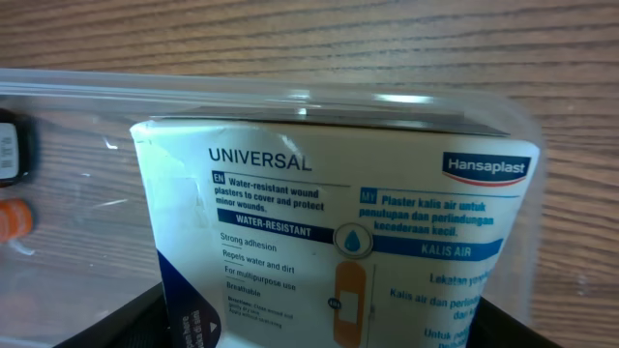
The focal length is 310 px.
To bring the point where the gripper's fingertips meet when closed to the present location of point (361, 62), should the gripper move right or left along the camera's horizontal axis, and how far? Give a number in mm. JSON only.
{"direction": "right", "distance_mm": 32}

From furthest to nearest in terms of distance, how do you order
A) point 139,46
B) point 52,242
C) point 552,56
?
1. point 52,242
2. point 139,46
3. point 552,56

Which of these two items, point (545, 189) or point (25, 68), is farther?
point (25, 68)

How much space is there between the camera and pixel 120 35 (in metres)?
0.20

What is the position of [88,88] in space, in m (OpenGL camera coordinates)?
(-0.146, 0.056, -0.208)

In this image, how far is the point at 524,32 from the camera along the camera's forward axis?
0.17 m

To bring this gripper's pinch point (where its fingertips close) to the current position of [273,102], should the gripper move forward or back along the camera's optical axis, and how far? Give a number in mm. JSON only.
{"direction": "forward", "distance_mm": 96}

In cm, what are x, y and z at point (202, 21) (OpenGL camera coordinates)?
(-6.4, 9.3, -19.1)

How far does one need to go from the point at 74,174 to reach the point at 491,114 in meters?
0.27

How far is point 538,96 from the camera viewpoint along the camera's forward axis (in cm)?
16.9

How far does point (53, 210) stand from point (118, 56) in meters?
0.12

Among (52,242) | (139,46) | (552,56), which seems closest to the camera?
(552,56)

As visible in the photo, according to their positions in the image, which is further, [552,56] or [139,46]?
[139,46]

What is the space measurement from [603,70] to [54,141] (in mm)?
336

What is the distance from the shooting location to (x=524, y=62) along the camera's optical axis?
0.551 feet

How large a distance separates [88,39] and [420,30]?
20.8 cm

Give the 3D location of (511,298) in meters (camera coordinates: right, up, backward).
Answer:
(0.121, -0.074, -0.184)

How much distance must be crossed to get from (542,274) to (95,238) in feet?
0.95

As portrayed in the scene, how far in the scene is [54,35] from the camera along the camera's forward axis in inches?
8.13

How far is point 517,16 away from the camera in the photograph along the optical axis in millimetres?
166

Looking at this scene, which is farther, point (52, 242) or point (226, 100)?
point (52, 242)

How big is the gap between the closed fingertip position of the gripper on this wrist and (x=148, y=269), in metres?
0.17

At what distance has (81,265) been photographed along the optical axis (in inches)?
8.86

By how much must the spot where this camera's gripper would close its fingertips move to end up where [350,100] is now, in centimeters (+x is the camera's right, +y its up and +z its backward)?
(2.6, 7.7, -8.9)

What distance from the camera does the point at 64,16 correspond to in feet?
0.67

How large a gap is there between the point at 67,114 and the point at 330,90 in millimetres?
179

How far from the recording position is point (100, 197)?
0.22 m
